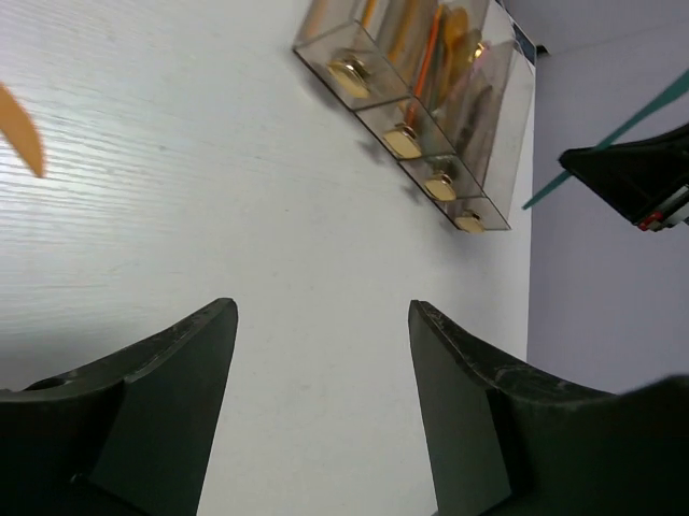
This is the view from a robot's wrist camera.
Q1. If you measured straight from the point at column 341, row 346 to the point at column 472, row 302 with a ruler, what would you get?
A1. 27cm

Q2. From the viewpoint of this shot, is the point at column 269, row 96 under 60cm away?
A2. yes

Q3. From where the camera stands, is the point at column 467, row 326 or the point at column 542, row 81 closer?
A3. the point at column 467, row 326

Q4. How far from the camera would you say the point at column 241, row 372 is?
A4. 30cm

Q5. How far does the camera sit from the point at column 341, row 346?
A5. 38cm

